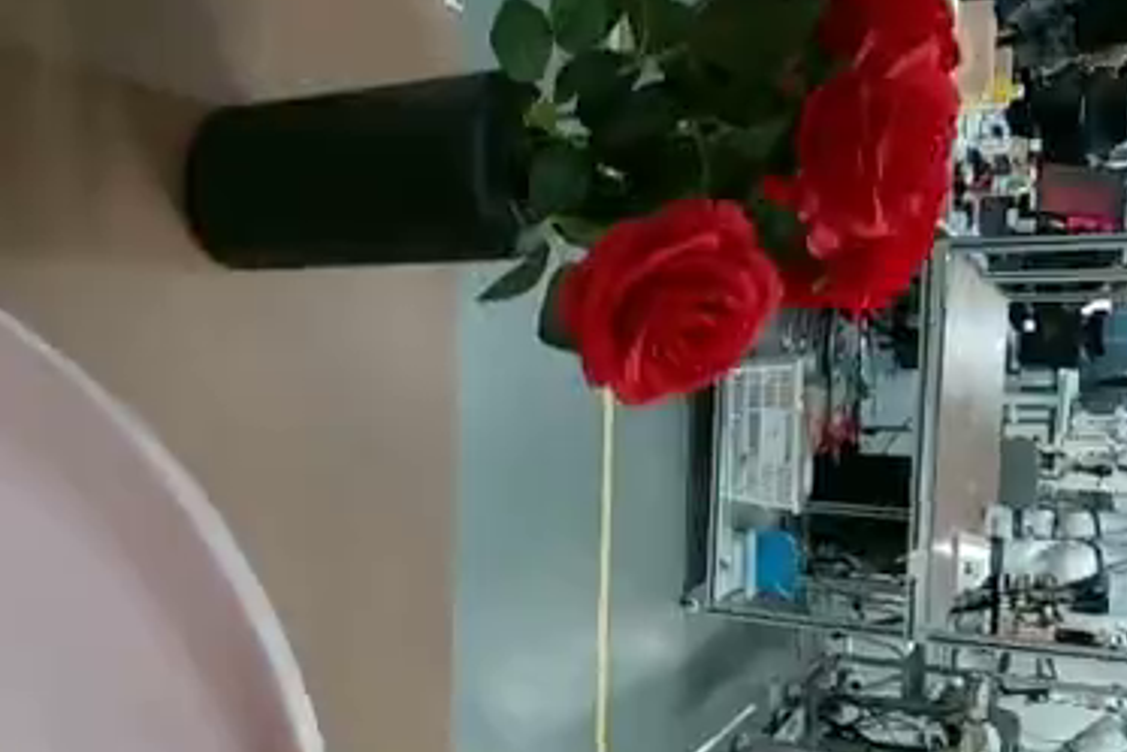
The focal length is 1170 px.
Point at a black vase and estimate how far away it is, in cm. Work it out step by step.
Location: (391, 173)
Edges: (352, 92), (360, 264)
Size in the image = √((360 - 352)² + (264 - 92)²) = 172 px
Actual size ≈ 8.9 cm
Depth = focal length × actual size / size in the image = 1170 × 8.9 / 172 = 60.5 cm
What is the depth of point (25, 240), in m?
0.562
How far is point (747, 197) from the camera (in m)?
0.538
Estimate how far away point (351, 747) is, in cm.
81.9
